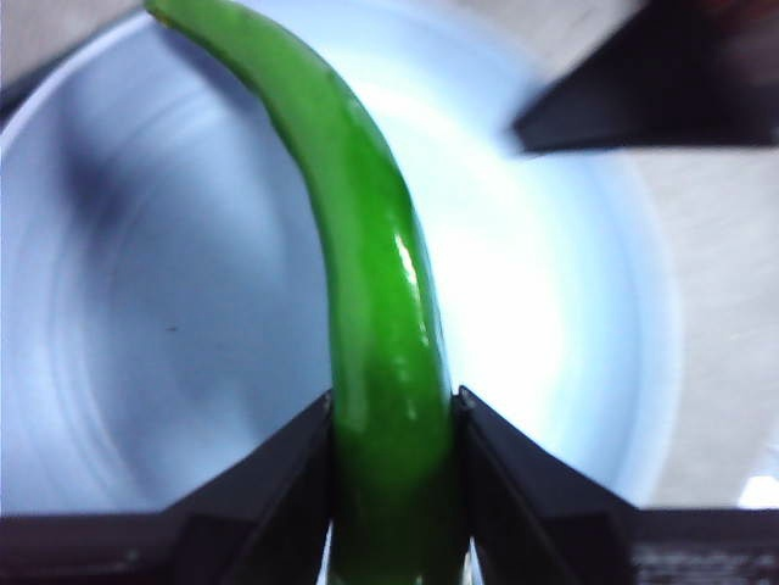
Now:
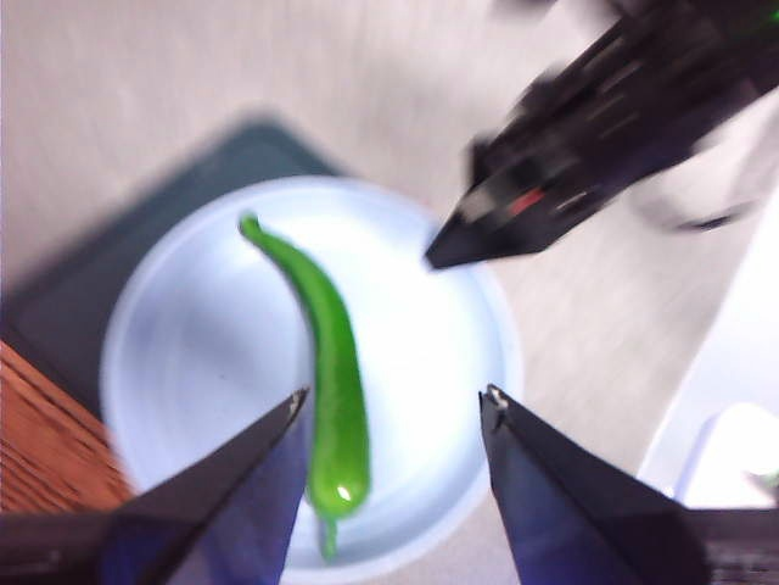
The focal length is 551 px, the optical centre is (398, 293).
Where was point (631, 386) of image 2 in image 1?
[761, 350]
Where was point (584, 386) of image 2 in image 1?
[701, 345]
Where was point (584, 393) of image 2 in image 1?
[700, 353]
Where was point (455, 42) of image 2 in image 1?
out of view
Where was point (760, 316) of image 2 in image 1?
out of view
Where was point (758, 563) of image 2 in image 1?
on the gripper
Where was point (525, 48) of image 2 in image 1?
out of view
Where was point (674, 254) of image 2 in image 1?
out of view
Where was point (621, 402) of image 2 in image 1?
[746, 371]
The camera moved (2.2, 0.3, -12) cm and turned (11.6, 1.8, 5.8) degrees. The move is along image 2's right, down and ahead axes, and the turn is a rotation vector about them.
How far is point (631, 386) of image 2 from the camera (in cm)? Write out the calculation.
Same point in image 1: (761, 350)
Lens distortion: small
Without the rotation = (761, 350) rotated by (-11.6, -1.8, -5.8) degrees = (758, 427)
Disparity in x = 758 - 631 = 127 px
Pixels from centre = 758 - 398 = 360 px
Depth = (focal length * move right - pixels from centre * move ahead) / disparity = (551 * 2.2 - 360 * (-12)) / 127 = (1212.2 - (-4320)) / 127 = 5532.2 / 127 = 43.6 cm
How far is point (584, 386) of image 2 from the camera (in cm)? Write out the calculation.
Same point in image 1: (701, 345)
Lens distortion: small
Without the rotation = (701, 345) rotated by (-11.6, -1.8, -5.8) degrees = (698, 428)
Disparity in x = 698 - 584 = 114 px
Pixels from centre = 698 - 398 = 300 px
Depth = (focal length * move right - pixels from centre * move ahead) / disparity = (551 * 2.2 - 300 * (-12)) / 114 = (1212.2 - (-3600)) / 114 = 4812.2 / 114 = 42.2 cm
